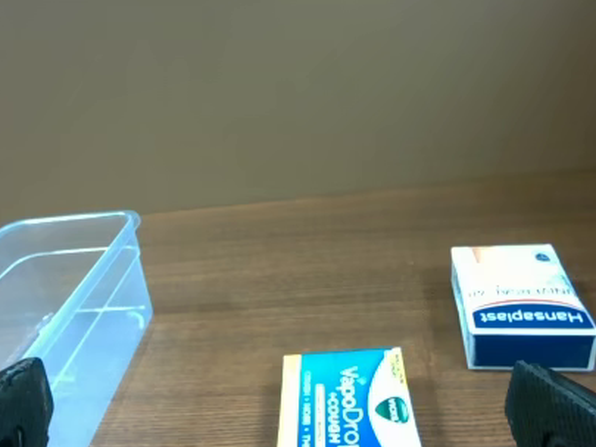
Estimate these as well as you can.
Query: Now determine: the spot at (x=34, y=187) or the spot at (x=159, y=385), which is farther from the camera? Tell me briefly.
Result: I'd go with the spot at (x=34, y=187).
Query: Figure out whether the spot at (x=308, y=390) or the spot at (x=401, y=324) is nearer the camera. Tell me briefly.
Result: It looks like the spot at (x=308, y=390) is nearer.
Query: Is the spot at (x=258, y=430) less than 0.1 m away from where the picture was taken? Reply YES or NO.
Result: NO
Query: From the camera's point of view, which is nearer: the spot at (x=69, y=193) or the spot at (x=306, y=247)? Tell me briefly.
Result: It's the spot at (x=306, y=247).
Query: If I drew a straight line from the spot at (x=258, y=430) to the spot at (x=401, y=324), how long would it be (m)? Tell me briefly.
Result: 0.144 m
